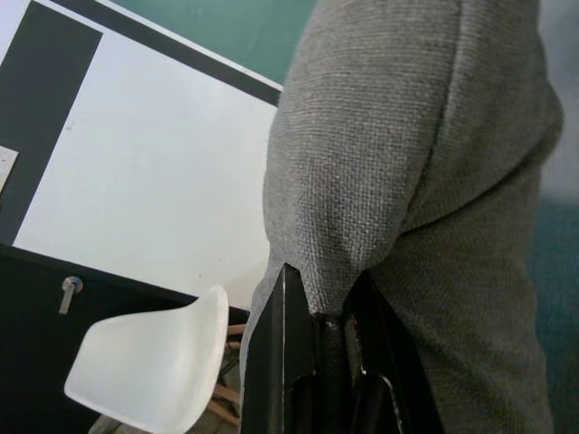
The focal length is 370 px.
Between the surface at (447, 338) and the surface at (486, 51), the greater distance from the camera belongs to the surface at (447, 338).
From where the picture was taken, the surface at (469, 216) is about 0.099 m away.
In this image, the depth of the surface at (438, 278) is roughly 0.101 m.
